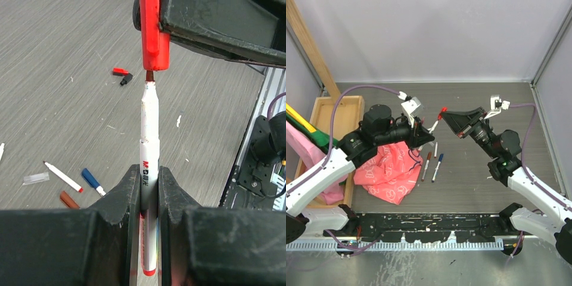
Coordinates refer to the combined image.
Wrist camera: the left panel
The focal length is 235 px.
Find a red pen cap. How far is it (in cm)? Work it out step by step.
Position in the image: (154, 36)
Edges: (141, 35), (168, 34)
Size in the image = √((168 - 141)² + (35 - 34)²) = 27 px
Physical size ≈ 1.1 cm
Distance from the camera = focal length · physical size / size in the image = 235 · 1.1 / 27 = 9.6 cm
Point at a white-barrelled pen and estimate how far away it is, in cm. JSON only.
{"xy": [149, 131], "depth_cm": 11.1}
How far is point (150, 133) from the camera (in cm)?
11.1
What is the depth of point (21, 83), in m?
0.465
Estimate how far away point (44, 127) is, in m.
0.442
